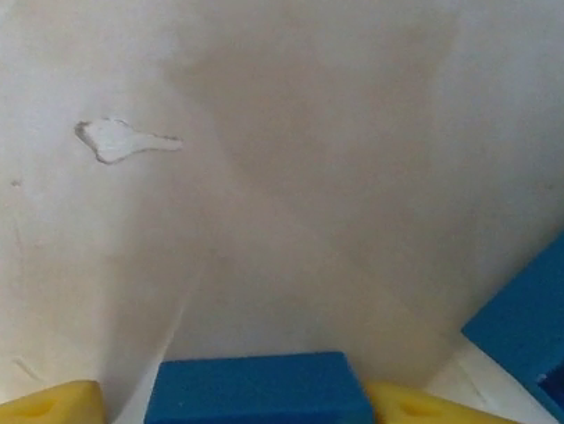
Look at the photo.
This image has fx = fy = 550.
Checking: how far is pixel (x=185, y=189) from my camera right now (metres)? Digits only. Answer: 0.088
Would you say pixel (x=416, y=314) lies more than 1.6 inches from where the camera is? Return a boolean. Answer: True
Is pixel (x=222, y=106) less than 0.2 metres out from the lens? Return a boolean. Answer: True
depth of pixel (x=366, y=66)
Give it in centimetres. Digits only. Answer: 8.8
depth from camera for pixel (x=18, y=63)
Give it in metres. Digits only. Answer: 0.082
